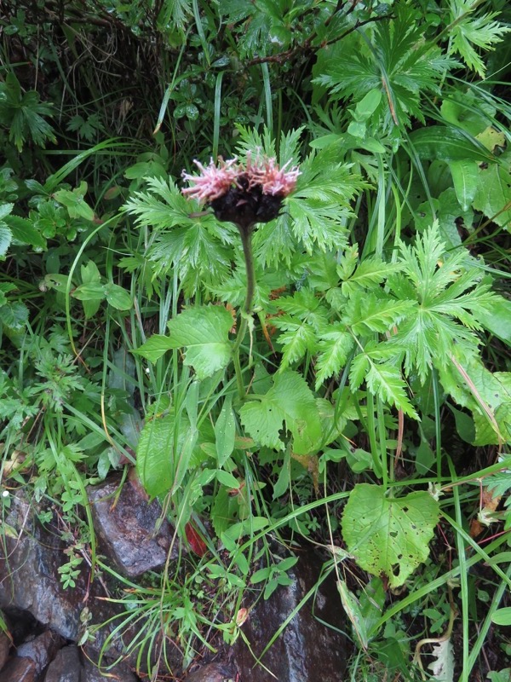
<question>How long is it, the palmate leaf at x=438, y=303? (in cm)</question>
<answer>13.4</answer>
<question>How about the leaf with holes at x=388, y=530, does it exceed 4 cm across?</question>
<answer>Yes.</answer>
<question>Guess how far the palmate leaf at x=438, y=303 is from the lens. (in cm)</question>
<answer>54.6</answer>
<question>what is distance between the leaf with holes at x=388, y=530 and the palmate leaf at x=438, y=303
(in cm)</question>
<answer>22.1</answer>
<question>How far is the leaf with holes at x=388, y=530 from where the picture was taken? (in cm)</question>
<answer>60.8</answer>
